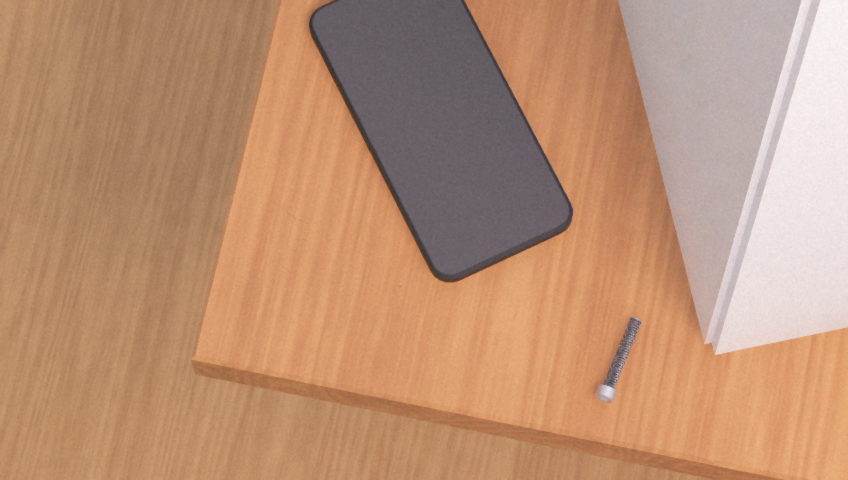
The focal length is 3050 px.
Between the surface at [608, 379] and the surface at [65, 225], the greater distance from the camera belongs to the surface at [65, 225].
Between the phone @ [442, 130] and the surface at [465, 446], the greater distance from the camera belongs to the surface at [465, 446].
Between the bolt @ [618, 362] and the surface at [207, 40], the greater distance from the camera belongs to the surface at [207, 40].
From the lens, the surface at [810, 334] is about 1.41 metres away.
